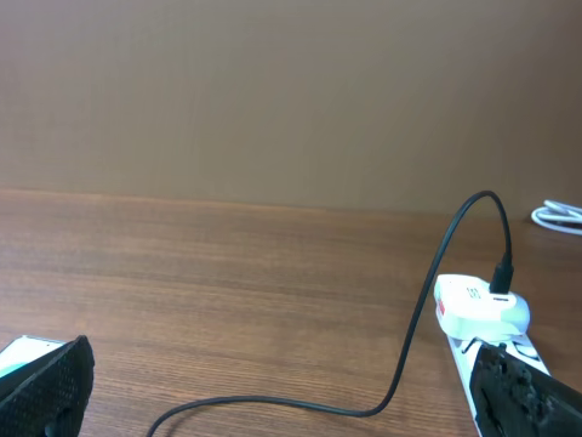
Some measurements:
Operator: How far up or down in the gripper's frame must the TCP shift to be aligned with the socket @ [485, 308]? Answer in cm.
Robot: Down 13.2 centimetres.
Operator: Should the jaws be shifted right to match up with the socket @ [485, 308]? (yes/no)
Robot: Yes.
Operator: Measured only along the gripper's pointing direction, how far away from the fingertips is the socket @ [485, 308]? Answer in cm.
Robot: About 19.3 centimetres.
